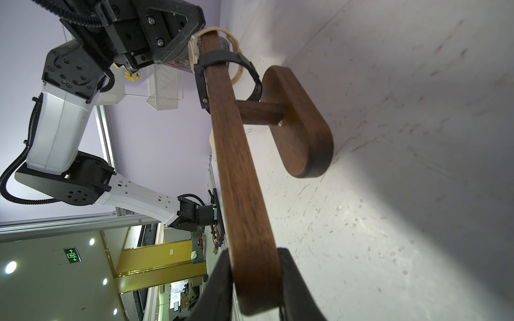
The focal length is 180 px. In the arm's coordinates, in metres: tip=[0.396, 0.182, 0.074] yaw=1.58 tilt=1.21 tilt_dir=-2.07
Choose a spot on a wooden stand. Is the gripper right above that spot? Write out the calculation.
Wooden stand: at (302, 135)
Going straight down, the gripper lands at: (350, 237)
Error right in the image ~ -0.026 m
Error up in the image ~ 0.067 m
Image right, in the arm's axes = (cos(yaw), sin(yaw)) = (cos(1.58), sin(1.58)) = (-0.009, 1.000)
Image up, in the arm's axes = (-sin(yaw), cos(yaw)) = (-1.000, -0.009)
Move = error right * image right + error up * image up = -0.026 * (-0.009, 1.000) + 0.067 * (-1.000, -0.009) = (-0.067, -0.027) m
Goal = tip + move = (0.396, 0.182) + (-0.067, -0.027) = (0.329, 0.155) m
Length of the move = sqrt((-0.067)**2 + (-0.027)**2) = 0.072 m
Lined up (within 0.02 m)? 0.072 >= 0.02, so no
